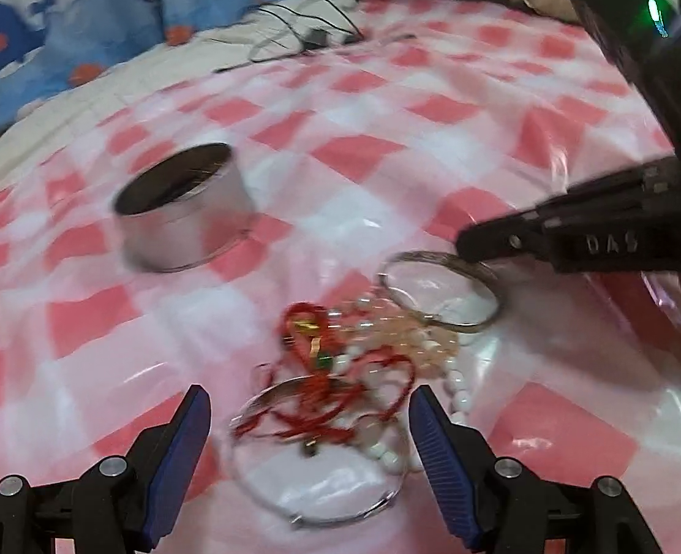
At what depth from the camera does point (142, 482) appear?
0.216 feet

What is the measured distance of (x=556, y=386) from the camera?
0.134m

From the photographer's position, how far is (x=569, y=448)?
0.112 metres

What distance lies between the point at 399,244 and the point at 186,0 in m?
0.910

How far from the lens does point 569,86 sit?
0.336 meters

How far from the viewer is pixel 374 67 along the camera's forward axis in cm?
41.5

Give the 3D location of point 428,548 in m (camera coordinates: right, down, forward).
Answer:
(0.031, 0.088, 0.098)

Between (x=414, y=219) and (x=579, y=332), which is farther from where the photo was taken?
(x=414, y=219)

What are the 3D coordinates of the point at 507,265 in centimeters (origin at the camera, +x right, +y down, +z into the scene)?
(8.9, -0.7, 18.8)

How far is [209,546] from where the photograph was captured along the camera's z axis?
103 mm

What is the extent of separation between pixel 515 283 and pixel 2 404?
0.289 m

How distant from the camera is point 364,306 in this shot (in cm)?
18.2

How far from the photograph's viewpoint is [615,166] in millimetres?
208

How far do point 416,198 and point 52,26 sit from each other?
40.51 inches

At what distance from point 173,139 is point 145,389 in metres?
0.323

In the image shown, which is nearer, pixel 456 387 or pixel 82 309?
pixel 456 387

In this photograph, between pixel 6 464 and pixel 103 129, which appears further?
pixel 103 129

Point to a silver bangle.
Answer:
[310, 485]
